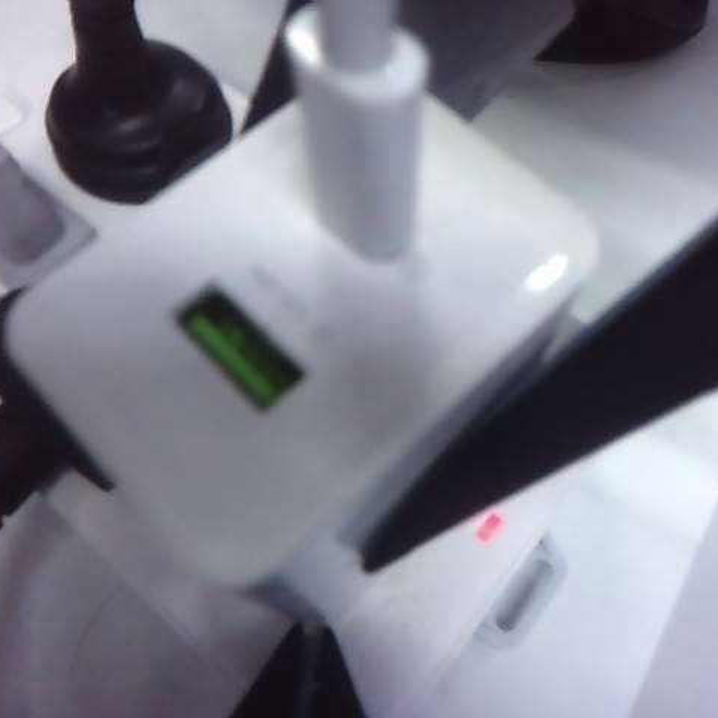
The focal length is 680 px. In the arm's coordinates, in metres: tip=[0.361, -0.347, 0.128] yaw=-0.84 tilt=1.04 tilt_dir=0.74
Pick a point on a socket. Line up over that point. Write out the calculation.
Socket: pixel (694, 135)
Where the gripper would land: (330, 669)
Offset right in the image ≈ 0.104 m
Offset up in the image ≈ 0.153 m
Image right, in the arm's axes = (cos(yaw), sin(yaw)) = (cos(-0.84), sin(-0.84)) = (0.667, -0.745)
Image up, in the arm's axes = (-sin(yaw), cos(yaw)) = (0.745, 0.667)
Move = offset right · image right + offset up · image up = 0.104 · (0.667, -0.745) + 0.153 · (0.745, 0.667) = (0.183, 0.025) m
Goal = tip + move = (0.361, -0.347) + (0.183, 0.025) = (0.544, -0.322) m
Length of the move = √(0.183² + 0.025²) = 0.185 m
Already lined up (within 0.02 m)? 0.185 ≥ 0.02, so no
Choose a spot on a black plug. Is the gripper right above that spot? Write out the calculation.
Black plug: pixel (133, 97)
Where the gripper would land: (330, 669)
Offset right in the image ≈ -0.046 m
Offset up in the image ≈ 0.109 m
Image right, in the arm's axes = (cos(yaw), sin(yaw)) = (cos(-0.84), sin(-0.84)) = (0.667, -0.745)
Image up, in the arm's axes = (-sin(yaw), cos(yaw)) = (0.745, 0.667)
Move = offset right · image right + offset up · image up = -0.046 · (0.667, -0.745) + 0.109 · (0.745, 0.667) = (0.051, 0.107) m
Goal = tip + move = (0.361, -0.347) + (0.051, 0.107) = (0.412, -0.240) m
Length of the move = √(0.051² + 0.107²) = 0.119 m
Lined up (within 0.02 m)? 0.119 ≥ 0.02, so no
